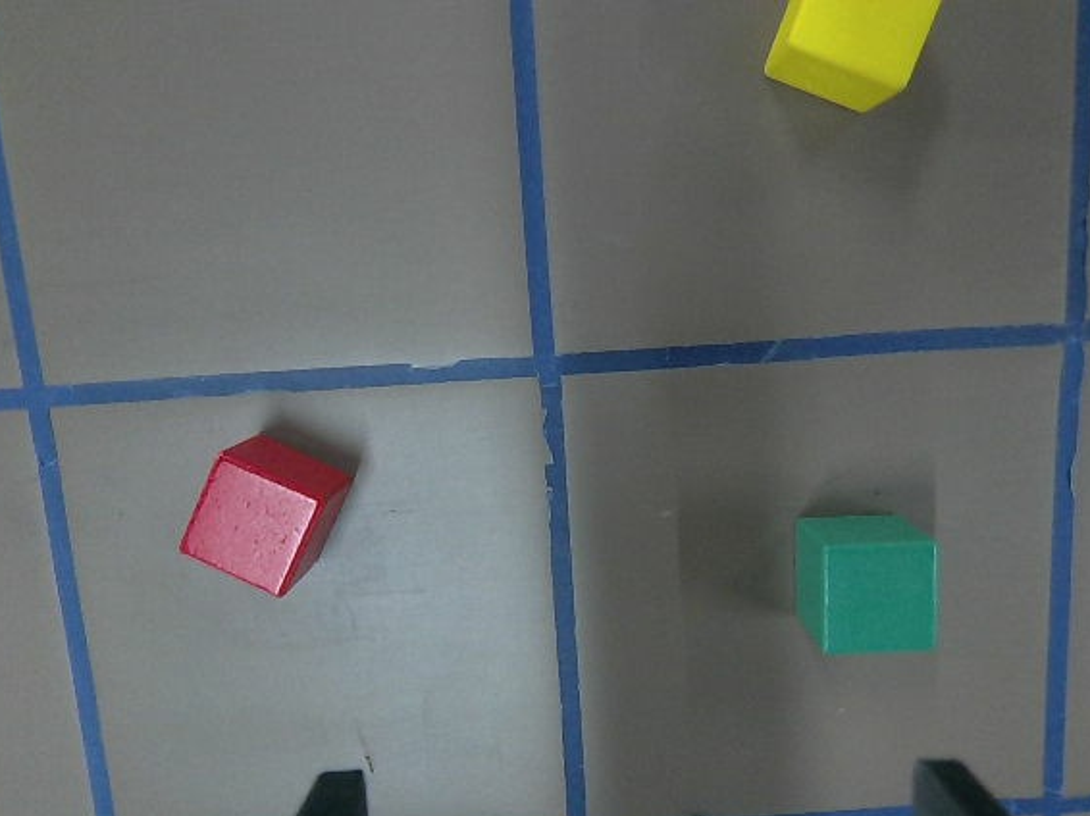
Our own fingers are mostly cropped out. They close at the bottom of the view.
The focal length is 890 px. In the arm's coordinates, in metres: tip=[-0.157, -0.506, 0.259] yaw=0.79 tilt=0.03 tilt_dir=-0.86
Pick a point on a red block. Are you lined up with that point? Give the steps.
Red block: at (266, 510)
Going straight down, the gripper lands at: (595, 508)
Offset right in the picture ≈ -0.139 m
Offset up in the picture ≈ 0.011 m
Picture right, in the arm's axes = (cos(yaw), sin(yaw)) = (cos(0.79), sin(0.79)) = (0.704, 0.710)
Picture up, in the arm's axes = (-sin(yaw), cos(yaw)) = (-0.710, 0.704)
Move = offset right × picture right + offset up × picture up = -0.139 × (0.704, 0.710) + 0.011 × (-0.710, 0.704) = (-0.106, -0.091) m
New position = tip + move = (-0.157, -0.506) + (-0.106, -0.091) = (-0.263, -0.597) m
Length of the move = √((-0.106)² + (-0.091)²) = 0.140 m
Lined up (within 0.02 m)? 0.140 ≥ 0.02, so no
